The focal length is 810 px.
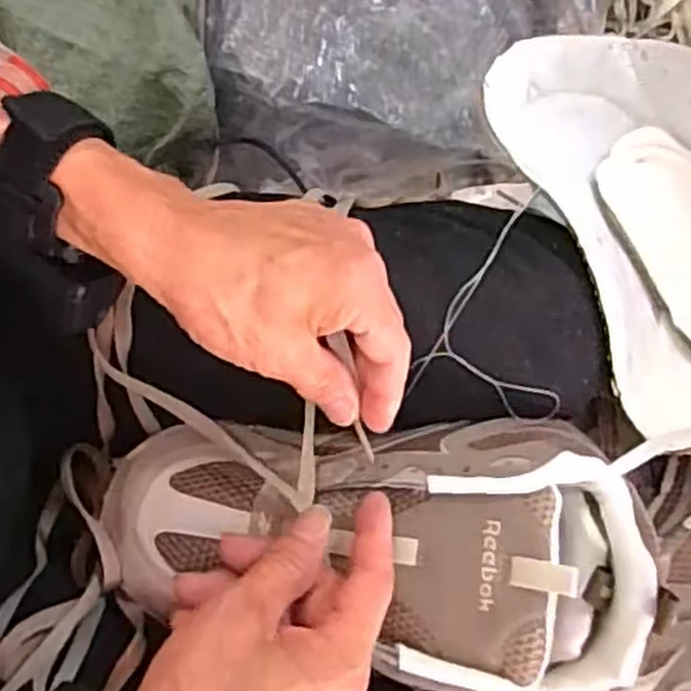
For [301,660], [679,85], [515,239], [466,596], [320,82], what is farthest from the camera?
[320,82]

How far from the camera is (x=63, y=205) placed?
0.935 ft

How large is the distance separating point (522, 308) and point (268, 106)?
14.74 inches

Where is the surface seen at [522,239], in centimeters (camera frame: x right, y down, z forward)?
(8.0, -4.9, 37.1)

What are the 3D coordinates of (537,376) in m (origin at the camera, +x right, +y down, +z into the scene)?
(0.085, 0.013, 0.367)

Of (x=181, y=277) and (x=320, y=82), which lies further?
(x=320, y=82)

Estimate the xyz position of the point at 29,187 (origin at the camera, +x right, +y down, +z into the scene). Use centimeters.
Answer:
(-11.3, -5.6, 28.4)

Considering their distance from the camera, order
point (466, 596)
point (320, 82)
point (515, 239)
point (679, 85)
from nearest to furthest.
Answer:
point (466, 596)
point (515, 239)
point (679, 85)
point (320, 82)

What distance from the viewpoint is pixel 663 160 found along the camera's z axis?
42.4 cm

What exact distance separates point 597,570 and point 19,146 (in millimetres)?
290

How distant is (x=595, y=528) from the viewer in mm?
374

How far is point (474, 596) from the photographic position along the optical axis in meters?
0.33

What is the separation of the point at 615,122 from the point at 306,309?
23.8 cm

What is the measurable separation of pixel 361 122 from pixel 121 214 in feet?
1.35

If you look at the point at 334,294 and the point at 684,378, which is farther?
the point at 684,378

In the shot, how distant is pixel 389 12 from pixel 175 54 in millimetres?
178

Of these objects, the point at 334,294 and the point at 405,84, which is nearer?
the point at 334,294

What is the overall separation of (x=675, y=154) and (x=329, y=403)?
23.4cm

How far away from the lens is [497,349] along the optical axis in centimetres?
36.1

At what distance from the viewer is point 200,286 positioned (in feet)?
0.94

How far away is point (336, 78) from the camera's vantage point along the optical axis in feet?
2.13

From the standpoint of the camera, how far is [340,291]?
0.29 m

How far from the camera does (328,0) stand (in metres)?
0.64
